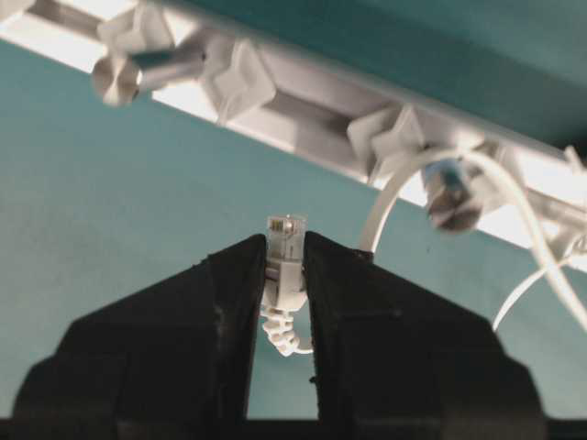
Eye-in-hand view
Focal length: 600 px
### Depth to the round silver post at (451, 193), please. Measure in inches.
around 5.3 in

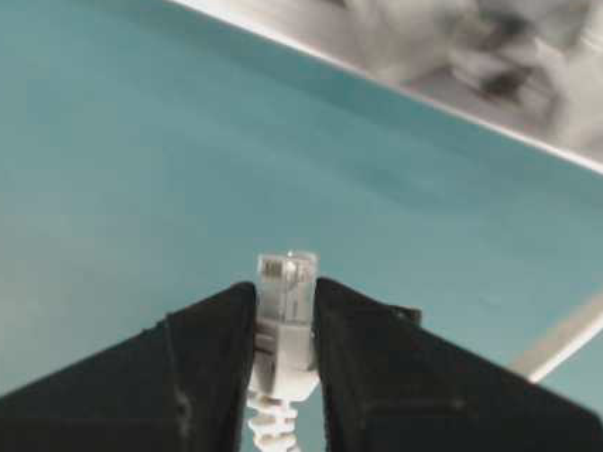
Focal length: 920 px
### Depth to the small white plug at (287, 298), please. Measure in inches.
around 6.2 in

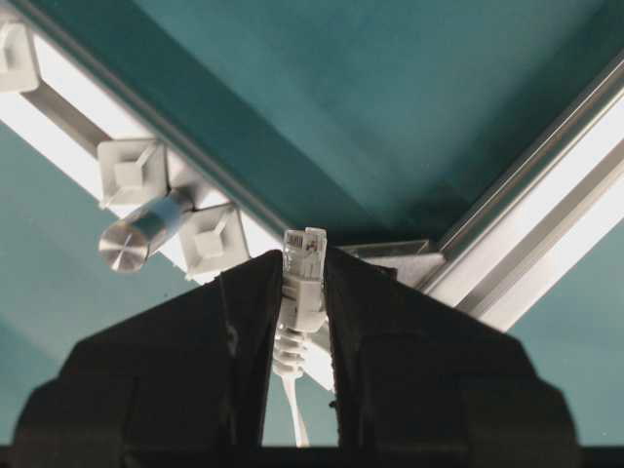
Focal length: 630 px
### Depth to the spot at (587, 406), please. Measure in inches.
around 9.6 in

